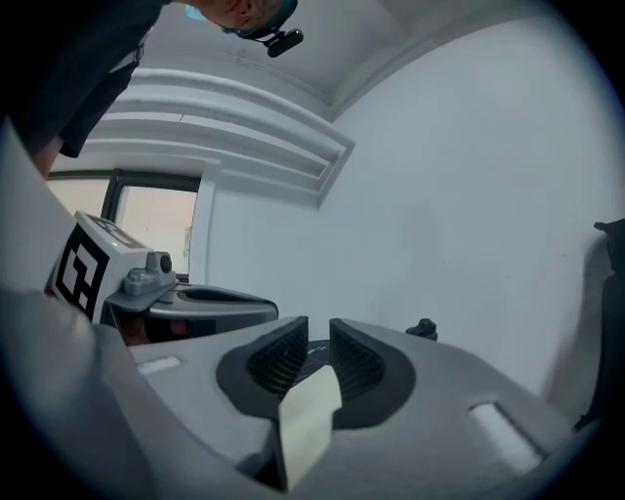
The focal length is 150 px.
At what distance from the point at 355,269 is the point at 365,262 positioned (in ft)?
0.30

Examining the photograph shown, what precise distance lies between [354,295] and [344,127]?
1468mm

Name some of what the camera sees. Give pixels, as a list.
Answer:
- sheet [308, 420]

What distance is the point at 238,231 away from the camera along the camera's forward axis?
98.8cm

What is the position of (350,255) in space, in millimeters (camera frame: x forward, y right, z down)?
(1036, 242, 63)

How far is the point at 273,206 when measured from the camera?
45.60 inches

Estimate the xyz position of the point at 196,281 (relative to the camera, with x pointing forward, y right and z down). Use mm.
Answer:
(791, -781, 230)

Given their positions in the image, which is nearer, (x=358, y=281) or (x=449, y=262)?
(x=449, y=262)

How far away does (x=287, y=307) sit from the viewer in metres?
1.14

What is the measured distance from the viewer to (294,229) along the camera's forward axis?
124.3cm

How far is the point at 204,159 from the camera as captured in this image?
0.82 m

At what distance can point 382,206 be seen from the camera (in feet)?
2.76

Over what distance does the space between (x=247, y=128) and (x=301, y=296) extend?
142.9 cm

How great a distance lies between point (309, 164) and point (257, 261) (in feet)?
3.35

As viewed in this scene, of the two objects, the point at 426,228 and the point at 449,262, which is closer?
the point at 449,262

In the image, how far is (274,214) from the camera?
1.16 m

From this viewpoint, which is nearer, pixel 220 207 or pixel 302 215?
pixel 220 207

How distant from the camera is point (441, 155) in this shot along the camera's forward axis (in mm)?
538
